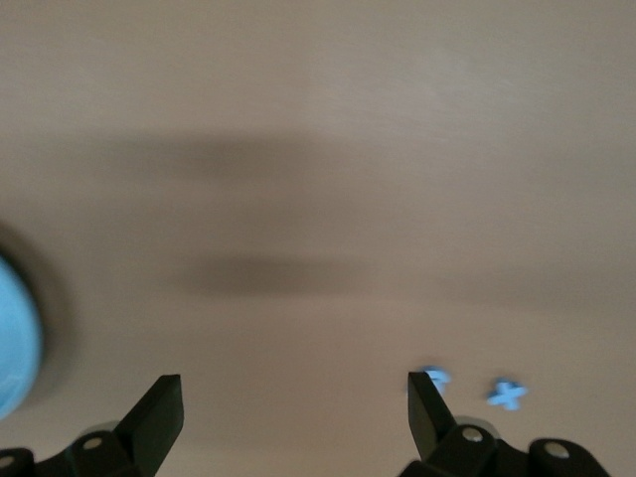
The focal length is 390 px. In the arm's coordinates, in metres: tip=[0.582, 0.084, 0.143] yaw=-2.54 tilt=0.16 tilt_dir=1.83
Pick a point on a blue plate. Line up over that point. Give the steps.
Blue plate: at (21, 328)
Where the gripper would land: (314, 267)
Gap right in the picture ≈ -0.241 m
Gap up in the picture ≈ -0.049 m
Picture right, in the arm's axes = (cos(yaw), sin(yaw)) = (cos(-2.54), sin(-2.54)) = (-0.824, -0.566)
Picture up, in the arm's axes = (-sin(yaw), cos(yaw)) = (0.566, -0.824)
Move = gap right × picture right + gap up × picture up = -0.241 × (-0.824, -0.566) + (-0.049) × (0.566, -0.824) = (0.171, 0.177) m
Target = tip + move = (0.582, 0.084) + (0.171, 0.177) = (0.753, 0.261) m
Distance to move = √(0.171² + 0.177²) = 0.246 m
Lined up to begin with (within 0.02 m)? 0.246 ≥ 0.02, so no
